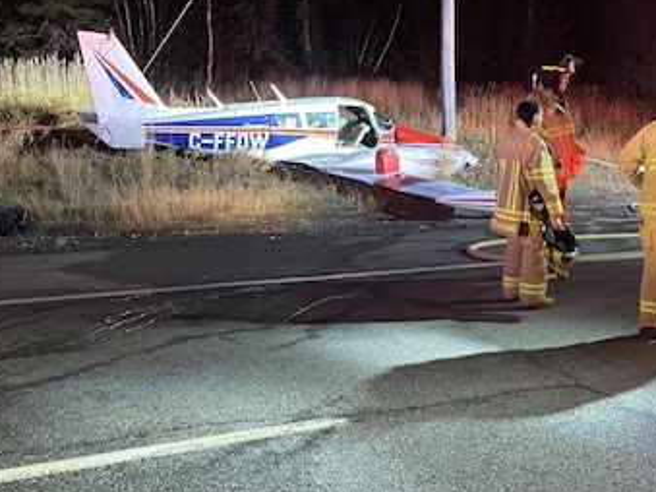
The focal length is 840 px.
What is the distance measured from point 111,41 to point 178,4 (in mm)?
29254

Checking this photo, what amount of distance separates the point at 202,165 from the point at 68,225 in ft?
12.1

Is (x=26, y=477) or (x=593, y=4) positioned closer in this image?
(x=26, y=477)

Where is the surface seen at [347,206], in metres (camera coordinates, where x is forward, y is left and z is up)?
(13.36, -0.30, 0.63)

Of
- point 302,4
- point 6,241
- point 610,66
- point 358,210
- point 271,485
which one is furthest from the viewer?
point 610,66

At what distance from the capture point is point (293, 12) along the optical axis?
44.3m

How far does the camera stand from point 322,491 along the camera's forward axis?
3659 millimetres

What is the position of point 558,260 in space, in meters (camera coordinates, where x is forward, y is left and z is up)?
(7.60, -2.05, -0.13)

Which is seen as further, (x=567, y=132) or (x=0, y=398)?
(x=567, y=132)

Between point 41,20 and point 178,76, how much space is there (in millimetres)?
7488

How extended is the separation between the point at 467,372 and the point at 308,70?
123 feet

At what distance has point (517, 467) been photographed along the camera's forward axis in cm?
392

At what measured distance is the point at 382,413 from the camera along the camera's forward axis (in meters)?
4.58

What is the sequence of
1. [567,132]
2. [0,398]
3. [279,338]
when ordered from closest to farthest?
[0,398] → [279,338] → [567,132]

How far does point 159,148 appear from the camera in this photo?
49.5 feet

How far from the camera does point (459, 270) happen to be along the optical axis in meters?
8.74

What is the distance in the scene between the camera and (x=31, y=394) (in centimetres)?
484

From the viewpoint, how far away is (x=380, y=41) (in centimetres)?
5040

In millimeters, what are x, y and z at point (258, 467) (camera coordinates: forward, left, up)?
(3876, 324, -1024)

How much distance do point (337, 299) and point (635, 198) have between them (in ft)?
32.3

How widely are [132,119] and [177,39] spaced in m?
27.3

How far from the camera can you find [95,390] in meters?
4.92

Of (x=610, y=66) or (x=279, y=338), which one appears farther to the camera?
(x=610, y=66)
